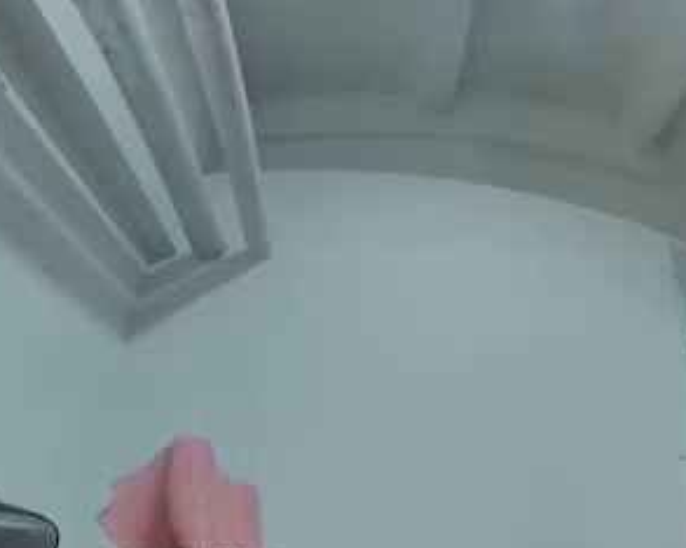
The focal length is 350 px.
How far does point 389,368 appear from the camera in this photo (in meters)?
1.333

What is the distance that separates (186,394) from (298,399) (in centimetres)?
42.6

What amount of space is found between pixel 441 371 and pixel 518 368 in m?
0.323

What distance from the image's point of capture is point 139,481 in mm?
101

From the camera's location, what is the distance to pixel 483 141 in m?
2.454

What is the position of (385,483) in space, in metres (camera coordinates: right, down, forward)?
(0.181, 0.671, 1.093)

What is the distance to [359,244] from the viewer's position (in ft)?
5.420

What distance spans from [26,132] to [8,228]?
0.312 meters

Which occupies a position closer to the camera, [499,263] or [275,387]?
[275,387]

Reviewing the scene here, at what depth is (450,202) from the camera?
1.875 m

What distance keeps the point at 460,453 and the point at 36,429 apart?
4.604ft

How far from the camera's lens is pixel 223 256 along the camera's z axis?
1.559 m

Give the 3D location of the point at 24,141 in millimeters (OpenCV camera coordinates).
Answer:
(-841, -453, 755)

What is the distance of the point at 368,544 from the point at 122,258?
4.723ft

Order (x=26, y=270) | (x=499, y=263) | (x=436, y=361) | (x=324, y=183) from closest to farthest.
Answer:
(x=26, y=270) → (x=436, y=361) → (x=499, y=263) → (x=324, y=183)

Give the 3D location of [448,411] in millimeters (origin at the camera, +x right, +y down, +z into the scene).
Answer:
(398, 463, 1269)

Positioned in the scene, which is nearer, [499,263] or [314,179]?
[499,263]

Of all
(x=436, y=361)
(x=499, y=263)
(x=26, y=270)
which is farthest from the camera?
(x=499, y=263)

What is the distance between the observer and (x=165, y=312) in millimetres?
1371

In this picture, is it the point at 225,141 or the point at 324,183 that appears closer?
the point at 225,141

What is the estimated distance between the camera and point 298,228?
1687 mm

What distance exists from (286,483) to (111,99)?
140.9 centimetres

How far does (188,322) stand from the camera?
53.36 inches
